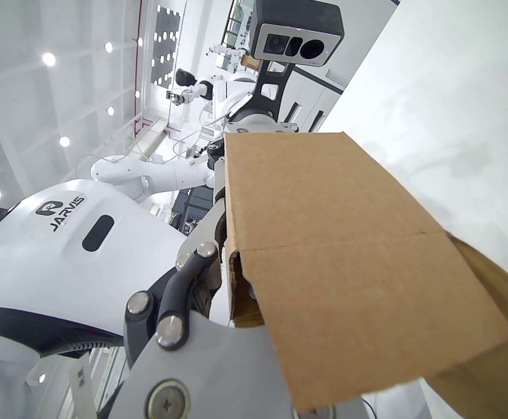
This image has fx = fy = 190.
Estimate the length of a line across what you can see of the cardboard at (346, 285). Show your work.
True span: about 12.4 cm
Edge pixels: (242, 133), (410, 379)
Span in pixels = sqrt((410 - 242)^2 + (379 - 133)^2) = 298 px
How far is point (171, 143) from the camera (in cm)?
597.1
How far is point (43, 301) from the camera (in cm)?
22.3
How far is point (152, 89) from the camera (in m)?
5.905
